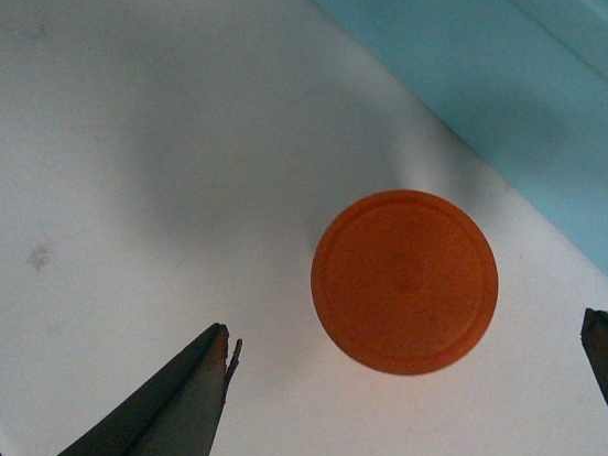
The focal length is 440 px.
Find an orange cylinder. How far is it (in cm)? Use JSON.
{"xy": [404, 281], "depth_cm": 10.7}
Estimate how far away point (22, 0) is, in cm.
20.9
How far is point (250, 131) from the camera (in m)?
0.201
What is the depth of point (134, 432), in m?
0.068
